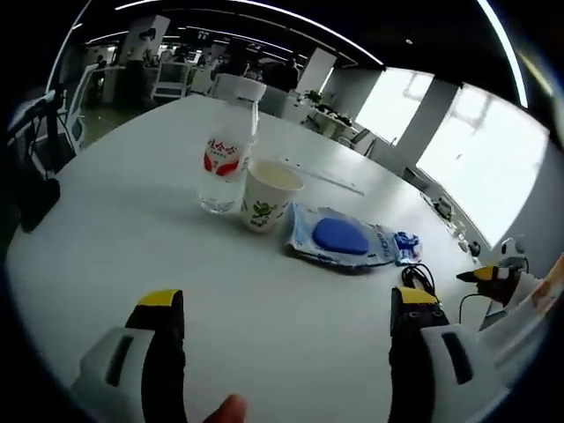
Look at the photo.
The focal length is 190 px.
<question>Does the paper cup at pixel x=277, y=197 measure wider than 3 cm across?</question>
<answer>Yes</answer>
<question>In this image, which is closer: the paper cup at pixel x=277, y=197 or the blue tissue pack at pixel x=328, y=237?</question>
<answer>paper cup</answer>
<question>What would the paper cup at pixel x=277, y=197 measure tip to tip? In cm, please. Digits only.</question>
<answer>9.3</answer>
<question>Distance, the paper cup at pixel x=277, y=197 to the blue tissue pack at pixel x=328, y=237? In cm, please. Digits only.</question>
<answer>12.1</answer>
